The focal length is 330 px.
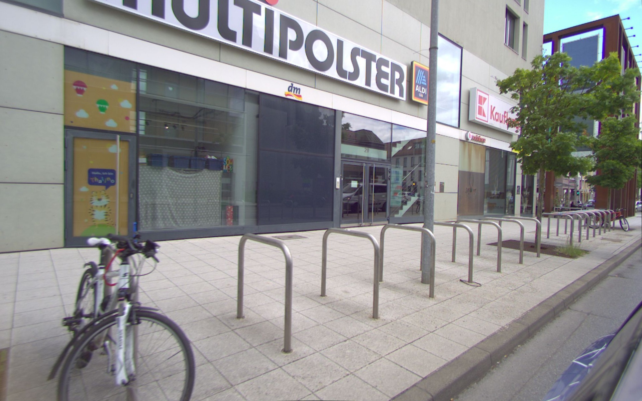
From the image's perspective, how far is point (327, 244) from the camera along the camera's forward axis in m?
7.69

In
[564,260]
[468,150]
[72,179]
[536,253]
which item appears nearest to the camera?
[72,179]

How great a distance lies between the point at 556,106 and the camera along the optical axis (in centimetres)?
865

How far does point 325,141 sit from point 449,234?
4810 mm

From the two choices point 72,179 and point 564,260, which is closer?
point 72,179

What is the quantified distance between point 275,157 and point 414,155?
36.1ft

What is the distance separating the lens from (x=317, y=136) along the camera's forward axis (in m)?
10.1

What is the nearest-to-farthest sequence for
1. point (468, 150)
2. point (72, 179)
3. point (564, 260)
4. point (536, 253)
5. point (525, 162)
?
1. point (72, 179)
2. point (564, 260)
3. point (536, 253)
4. point (525, 162)
5. point (468, 150)

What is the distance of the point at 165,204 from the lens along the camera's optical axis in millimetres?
7832

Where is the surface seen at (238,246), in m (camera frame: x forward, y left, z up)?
(6.98, 1.65, -1.01)

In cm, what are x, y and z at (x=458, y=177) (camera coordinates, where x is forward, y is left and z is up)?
(1572, -674, 89)

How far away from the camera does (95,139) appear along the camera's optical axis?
637cm

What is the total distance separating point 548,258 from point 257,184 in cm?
695

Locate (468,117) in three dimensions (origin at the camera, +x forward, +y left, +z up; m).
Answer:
(16.07, -7.37, 3.70)

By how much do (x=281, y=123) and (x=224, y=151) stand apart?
1890 millimetres

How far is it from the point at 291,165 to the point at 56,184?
5361 millimetres

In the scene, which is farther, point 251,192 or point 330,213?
point 330,213

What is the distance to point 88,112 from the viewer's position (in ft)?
21.1

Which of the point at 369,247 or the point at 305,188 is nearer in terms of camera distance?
the point at 369,247

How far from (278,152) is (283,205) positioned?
144 cm

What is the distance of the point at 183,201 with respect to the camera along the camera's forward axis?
8126mm

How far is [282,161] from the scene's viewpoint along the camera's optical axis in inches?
365

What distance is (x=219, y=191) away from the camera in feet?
28.7
